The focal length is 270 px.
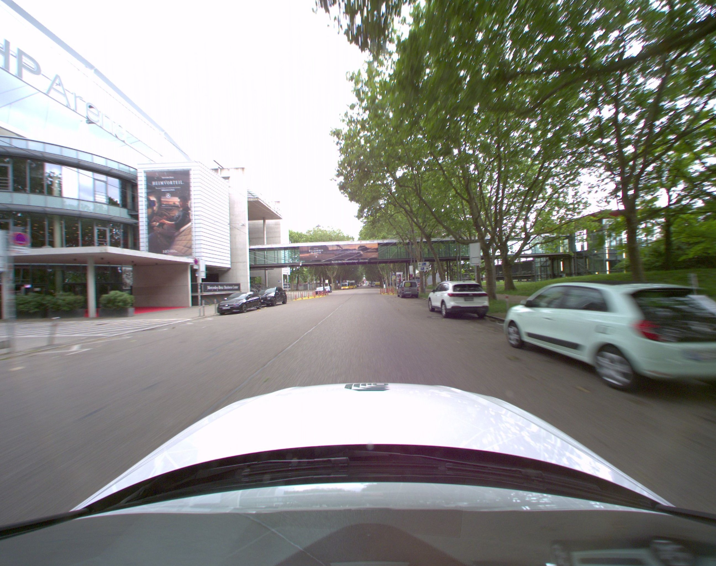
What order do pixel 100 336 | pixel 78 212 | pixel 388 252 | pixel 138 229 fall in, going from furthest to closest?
1. pixel 388 252
2. pixel 138 229
3. pixel 78 212
4. pixel 100 336

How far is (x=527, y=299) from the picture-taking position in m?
5.79

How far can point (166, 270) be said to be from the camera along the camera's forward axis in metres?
26.1

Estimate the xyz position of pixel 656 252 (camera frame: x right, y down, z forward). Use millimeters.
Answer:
(31885, -3080, 29073)

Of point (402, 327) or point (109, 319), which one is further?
point (109, 319)

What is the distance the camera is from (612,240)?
1675cm

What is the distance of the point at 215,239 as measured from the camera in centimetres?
2973

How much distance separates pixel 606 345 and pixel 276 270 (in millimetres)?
49886

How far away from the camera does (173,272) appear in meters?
26.1

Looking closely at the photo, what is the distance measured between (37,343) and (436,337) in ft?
46.3

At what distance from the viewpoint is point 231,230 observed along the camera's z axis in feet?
116

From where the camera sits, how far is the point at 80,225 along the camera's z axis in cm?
2424

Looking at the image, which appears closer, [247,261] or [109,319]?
[109,319]

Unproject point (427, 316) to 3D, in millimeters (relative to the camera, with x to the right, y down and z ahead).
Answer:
(3014, 1597, 12463)

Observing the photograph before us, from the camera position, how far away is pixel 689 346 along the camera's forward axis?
3462mm

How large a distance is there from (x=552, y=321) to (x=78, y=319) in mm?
26408

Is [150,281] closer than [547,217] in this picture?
Yes

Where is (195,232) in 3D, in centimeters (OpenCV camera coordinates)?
(-1696, -484, 2713)

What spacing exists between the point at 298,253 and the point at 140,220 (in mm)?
18886

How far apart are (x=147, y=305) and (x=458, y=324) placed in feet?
96.4

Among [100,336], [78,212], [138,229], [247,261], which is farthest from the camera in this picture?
[247,261]

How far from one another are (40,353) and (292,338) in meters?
7.98

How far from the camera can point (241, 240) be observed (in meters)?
35.4
